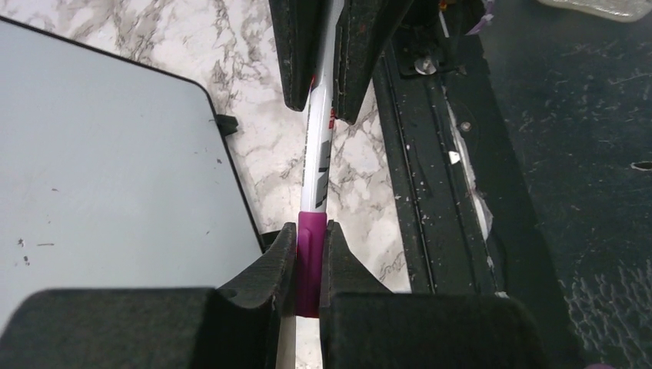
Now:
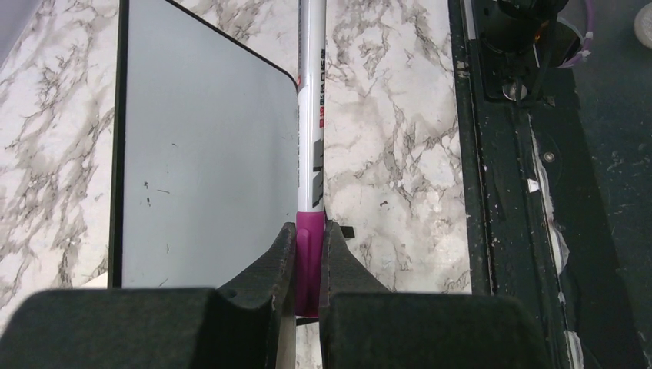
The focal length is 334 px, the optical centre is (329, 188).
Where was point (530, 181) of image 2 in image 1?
[451, 153]
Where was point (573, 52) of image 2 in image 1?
[479, 17]
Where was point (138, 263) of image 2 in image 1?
hidden
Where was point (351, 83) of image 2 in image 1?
[266, 80]
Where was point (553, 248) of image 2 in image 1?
[479, 215]
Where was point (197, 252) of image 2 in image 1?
hidden
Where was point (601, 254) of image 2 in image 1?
[521, 212]
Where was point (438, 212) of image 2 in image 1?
[367, 199]
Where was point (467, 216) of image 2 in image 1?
[397, 197]
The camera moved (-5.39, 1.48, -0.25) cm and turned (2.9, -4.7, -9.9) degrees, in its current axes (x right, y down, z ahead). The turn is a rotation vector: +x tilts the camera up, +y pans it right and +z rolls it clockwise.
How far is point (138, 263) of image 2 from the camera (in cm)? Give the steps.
Same point in image 1: hidden, so can't triangulate
Estimated depth: about 19.3 cm
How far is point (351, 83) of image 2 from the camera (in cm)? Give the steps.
Same point in image 1: (266, 80)
Lens distortion: small
Without the rotation = (266, 80) rotated by (-2.9, 4.7, 9.9) degrees = (312, 93)
Disparity in x = 312 - 351 = -39 px
Pixels from centre = 312 - 329 = -17 px
Depth = (focal length * move right - pixels from centre * move ahead) / disparity = (334 * (-5.39) - (-17) * (-0.25)) / (-39) = (-1800.26 - 4.25) / (-39) = -1804.51 / (-39) = 46.3 cm
